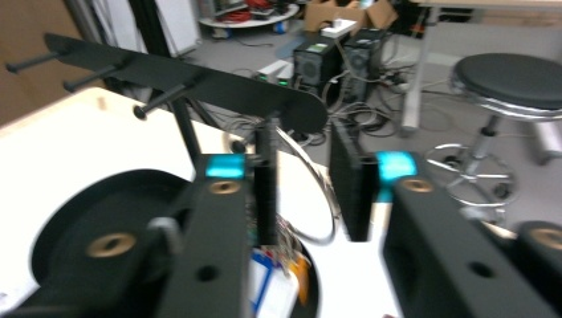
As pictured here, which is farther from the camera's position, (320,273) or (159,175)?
(159,175)

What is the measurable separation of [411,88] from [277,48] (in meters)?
1.27

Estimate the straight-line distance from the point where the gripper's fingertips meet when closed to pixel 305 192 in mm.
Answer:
249

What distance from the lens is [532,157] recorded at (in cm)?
125.9

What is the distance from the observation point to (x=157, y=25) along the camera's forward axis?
120.2 cm

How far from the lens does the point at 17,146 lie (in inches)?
18.00

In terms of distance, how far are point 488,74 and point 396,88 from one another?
106.0cm

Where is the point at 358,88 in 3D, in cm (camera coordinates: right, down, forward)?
(44.0, -39.9, 162.8)

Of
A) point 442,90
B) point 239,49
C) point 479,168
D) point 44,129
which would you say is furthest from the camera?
point 239,49

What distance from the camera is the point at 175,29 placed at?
218.3cm

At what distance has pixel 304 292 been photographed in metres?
0.25

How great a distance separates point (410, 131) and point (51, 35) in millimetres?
1435

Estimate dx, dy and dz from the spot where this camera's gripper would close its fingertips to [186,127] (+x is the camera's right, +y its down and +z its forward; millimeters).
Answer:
(-85, -31, 119)

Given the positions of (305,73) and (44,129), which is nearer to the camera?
(44,129)

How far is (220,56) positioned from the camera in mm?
2393

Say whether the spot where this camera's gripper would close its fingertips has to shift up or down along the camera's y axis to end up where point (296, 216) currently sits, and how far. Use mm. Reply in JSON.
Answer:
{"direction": "down", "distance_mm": 59}

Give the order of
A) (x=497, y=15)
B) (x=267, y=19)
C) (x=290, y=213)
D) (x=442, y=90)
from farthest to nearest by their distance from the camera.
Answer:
(x=267, y=19) > (x=442, y=90) > (x=497, y=15) > (x=290, y=213)

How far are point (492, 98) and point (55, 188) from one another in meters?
0.92

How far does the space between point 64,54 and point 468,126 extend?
166.1 centimetres

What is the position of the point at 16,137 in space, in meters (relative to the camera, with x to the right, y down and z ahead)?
(-0.441, -0.036, 0.477)

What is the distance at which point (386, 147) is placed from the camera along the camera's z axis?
1377 mm

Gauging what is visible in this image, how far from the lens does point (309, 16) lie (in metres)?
2.44

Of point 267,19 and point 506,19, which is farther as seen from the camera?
point 267,19

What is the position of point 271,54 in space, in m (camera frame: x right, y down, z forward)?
(-0.079, -0.849, 2.360)

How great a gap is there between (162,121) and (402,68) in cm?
175.4

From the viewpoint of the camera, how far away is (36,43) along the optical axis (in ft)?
4.78

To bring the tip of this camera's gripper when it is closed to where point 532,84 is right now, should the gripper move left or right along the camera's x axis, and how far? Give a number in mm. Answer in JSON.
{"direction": "right", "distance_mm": 624}
